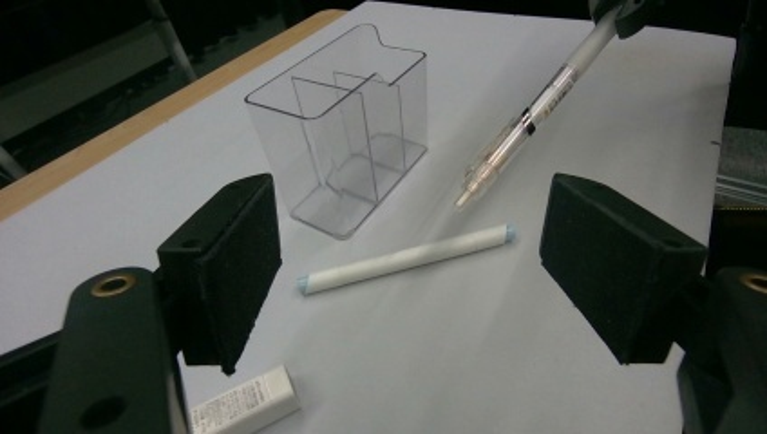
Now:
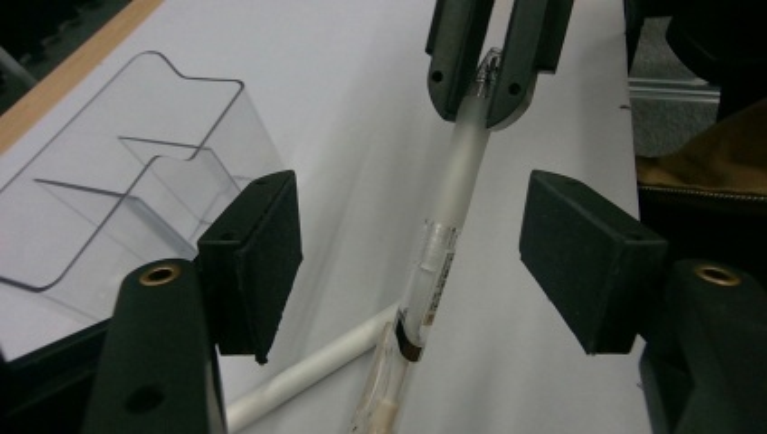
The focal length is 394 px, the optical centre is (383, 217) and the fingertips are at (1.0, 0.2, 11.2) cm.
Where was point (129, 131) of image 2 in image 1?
[342, 70]
